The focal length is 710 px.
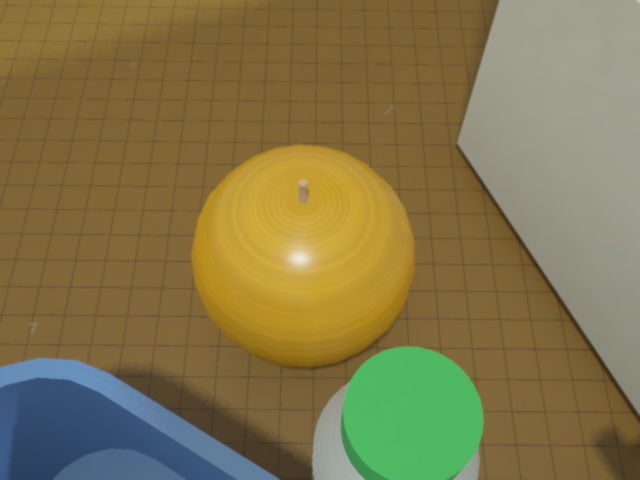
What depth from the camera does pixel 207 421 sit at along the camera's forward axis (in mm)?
260

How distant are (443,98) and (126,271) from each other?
0.167 meters

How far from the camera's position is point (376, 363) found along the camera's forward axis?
15.7cm

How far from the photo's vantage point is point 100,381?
0.603 feet

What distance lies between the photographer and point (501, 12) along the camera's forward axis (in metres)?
0.247

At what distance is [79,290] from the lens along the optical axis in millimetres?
285

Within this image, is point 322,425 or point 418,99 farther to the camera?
point 418,99

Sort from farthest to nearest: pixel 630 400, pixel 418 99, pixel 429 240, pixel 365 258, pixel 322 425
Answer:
pixel 418 99, pixel 429 240, pixel 630 400, pixel 365 258, pixel 322 425

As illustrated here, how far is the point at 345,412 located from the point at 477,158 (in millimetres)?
179

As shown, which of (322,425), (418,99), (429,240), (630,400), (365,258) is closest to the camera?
(322,425)

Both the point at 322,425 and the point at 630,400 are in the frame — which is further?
the point at 630,400

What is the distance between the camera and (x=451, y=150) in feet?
1.058

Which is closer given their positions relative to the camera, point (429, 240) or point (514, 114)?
point (514, 114)

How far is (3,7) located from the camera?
364 millimetres

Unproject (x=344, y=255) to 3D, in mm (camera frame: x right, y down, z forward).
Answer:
(8, 5, 218)

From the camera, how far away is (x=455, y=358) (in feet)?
0.896

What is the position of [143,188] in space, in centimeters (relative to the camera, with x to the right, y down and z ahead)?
(-7.7, -2.3, 31.0)

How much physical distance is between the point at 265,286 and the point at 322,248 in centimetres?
2.1

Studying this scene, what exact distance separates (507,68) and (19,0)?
0.843 feet

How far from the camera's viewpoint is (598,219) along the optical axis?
237 millimetres

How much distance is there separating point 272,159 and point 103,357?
10.5 centimetres

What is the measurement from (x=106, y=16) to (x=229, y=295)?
0.679ft

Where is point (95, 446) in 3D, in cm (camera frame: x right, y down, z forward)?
(-7.8, 7.2, 24.5)
